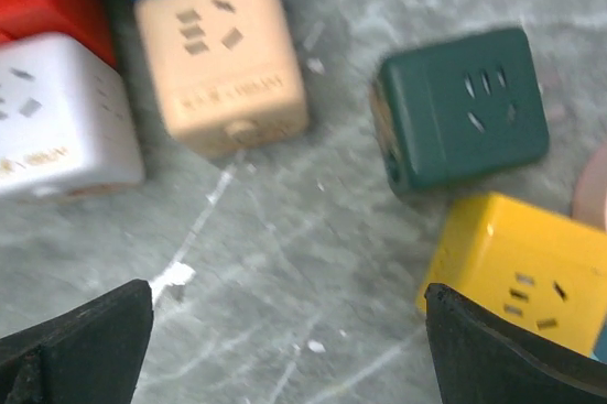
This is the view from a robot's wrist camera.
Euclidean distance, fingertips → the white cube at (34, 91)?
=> The fingertips are 13.0 cm from the white cube at (34, 91).
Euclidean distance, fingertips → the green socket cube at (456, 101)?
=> The fingertips are 10.0 cm from the green socket cube at (456, 101).
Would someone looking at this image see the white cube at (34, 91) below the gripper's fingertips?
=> No.
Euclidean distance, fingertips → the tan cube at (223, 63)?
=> The fingertips are 9.4 cm from the tan cube at (223, 63).
